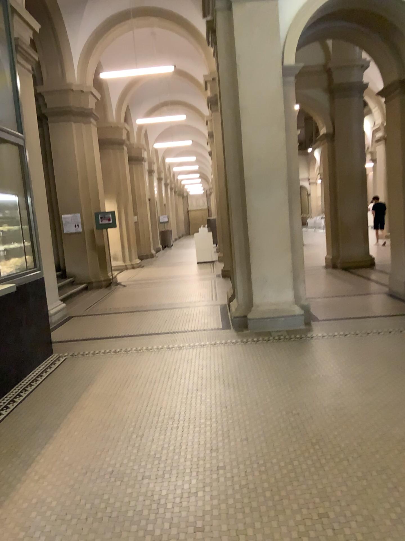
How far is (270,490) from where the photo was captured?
7.66ft

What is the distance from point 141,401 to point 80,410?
0.48 meters

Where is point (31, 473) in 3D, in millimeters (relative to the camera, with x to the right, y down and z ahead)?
(-1030, 1225, 2689)

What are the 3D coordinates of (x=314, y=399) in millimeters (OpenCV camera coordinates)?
(842, 988, 3400)

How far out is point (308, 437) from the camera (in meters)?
2.83

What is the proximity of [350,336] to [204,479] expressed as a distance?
9.87 feet

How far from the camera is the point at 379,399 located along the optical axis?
3.29 meters

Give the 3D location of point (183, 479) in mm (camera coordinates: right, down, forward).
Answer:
(-110, 1173, 2498)

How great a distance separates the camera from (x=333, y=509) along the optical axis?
2150mm

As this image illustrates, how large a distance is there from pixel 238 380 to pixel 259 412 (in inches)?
26.9

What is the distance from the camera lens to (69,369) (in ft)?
14.9

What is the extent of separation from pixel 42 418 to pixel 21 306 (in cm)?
152

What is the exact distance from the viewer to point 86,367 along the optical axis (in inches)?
180

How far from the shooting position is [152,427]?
3.18 meters

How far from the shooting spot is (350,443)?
107 inches

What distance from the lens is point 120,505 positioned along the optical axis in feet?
7.60
